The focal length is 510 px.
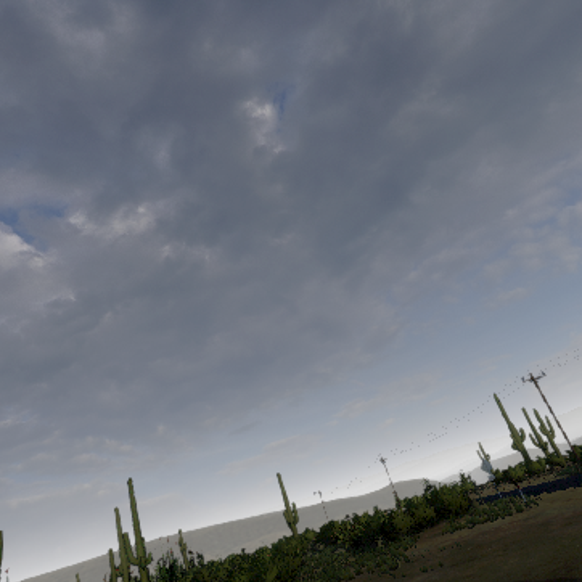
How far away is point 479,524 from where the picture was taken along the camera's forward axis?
27.9 meters

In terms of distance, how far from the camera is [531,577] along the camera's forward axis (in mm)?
12993

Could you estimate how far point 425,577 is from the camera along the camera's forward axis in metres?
17.7

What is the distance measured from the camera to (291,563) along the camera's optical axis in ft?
111

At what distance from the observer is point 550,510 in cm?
2474

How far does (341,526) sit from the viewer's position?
52.1m

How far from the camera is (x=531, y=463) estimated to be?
6988 centimetres

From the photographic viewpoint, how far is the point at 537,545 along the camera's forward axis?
17.0 m

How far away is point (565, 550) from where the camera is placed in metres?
15.0

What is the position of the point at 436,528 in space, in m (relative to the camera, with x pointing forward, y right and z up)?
(32.20, 7.79, -13.05)

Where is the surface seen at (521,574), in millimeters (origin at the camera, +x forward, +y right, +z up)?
(13615, 5150, -6416)
